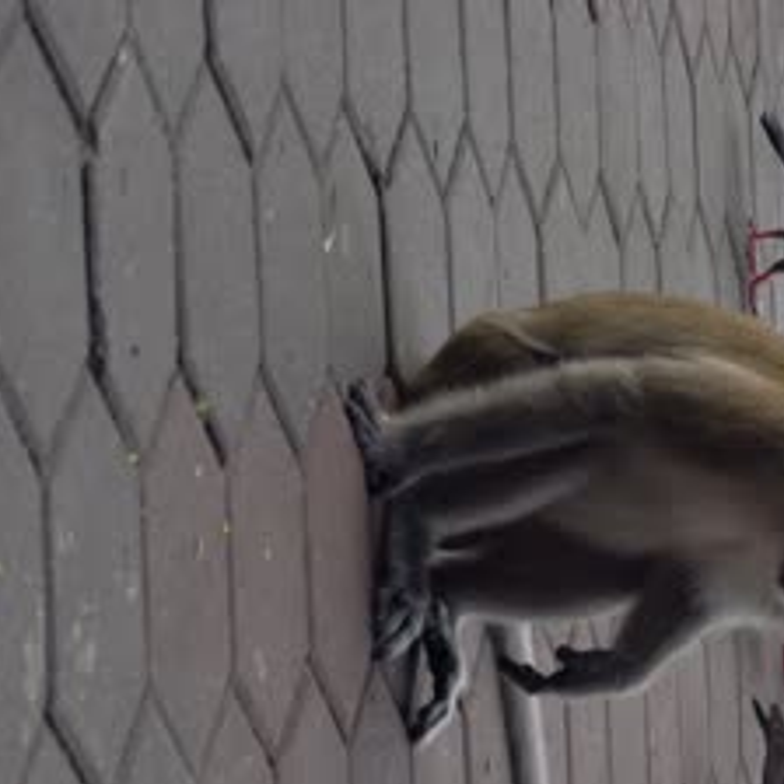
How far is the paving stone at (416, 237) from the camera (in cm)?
323.0
